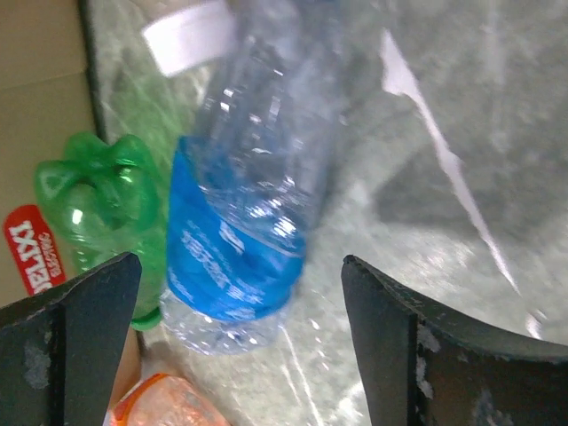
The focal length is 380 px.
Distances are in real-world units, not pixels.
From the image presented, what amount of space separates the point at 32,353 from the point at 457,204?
136mm

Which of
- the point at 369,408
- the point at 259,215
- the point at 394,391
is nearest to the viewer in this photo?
the point at 394,391

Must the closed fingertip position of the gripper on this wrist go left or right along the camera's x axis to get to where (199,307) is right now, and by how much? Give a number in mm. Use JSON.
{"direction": "left", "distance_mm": 23}

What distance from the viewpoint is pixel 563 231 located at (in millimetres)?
128

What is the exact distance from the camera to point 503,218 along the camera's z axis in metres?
0.136

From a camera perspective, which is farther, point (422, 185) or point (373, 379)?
point (422, 185)

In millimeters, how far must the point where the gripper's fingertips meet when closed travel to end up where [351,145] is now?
63

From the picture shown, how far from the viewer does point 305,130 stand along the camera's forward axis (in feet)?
0.530

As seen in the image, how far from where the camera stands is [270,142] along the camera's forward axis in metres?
0.168

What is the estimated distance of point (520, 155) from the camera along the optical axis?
4.91 inches

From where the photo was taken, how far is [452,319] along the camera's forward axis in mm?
87

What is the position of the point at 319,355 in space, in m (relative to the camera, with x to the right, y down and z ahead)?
(0.020, 0.082, 0.222)

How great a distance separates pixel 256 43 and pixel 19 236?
16.9cm

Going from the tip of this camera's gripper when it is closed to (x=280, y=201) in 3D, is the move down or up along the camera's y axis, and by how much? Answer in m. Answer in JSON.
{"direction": "up", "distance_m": 0.023}

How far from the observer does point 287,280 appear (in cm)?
14.9

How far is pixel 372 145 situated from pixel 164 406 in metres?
0.282

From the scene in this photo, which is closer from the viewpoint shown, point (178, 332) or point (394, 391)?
point (394, 391)

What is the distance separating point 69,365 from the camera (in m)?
0.090

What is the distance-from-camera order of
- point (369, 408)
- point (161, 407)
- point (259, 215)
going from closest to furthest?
point (369, 408), point (259, 215), point (161, 407)

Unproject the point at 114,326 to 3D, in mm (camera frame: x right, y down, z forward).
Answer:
(-55, 37, 120)

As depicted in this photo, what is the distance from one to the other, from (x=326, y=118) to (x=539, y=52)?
70 millimetres

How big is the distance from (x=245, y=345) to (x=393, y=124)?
0.125m

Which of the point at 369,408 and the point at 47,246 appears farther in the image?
the point at 47,246

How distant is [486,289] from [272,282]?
0.082m

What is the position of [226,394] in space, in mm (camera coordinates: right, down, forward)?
(-47, 149, 311)

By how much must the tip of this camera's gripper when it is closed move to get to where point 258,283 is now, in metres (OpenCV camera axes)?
(0.007, 0.010, 0.004)

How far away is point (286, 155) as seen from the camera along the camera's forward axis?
168 mm
